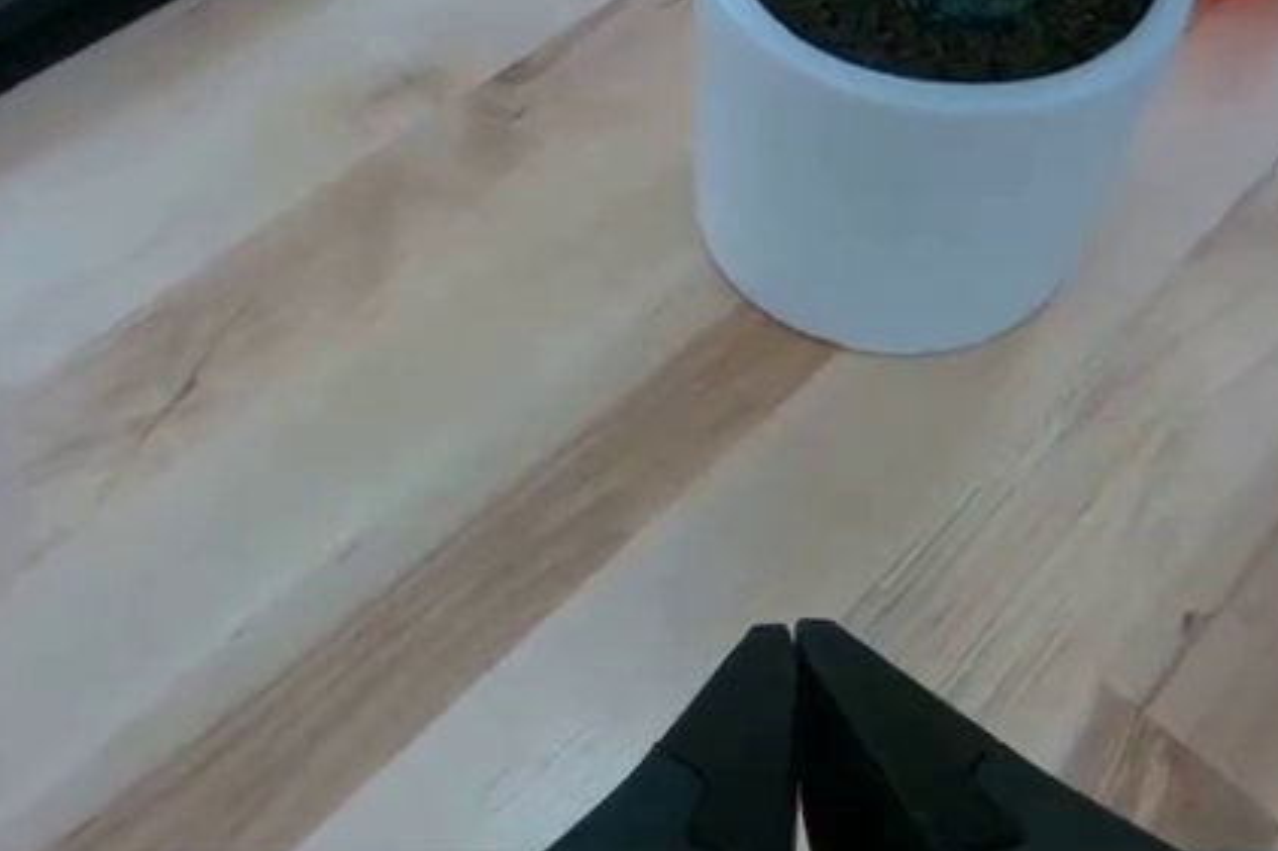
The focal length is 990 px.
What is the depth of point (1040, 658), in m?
0.197
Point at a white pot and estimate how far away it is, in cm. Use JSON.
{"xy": [903, 192], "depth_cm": 18.7}
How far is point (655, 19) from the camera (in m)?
0.285
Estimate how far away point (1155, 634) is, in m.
0.199
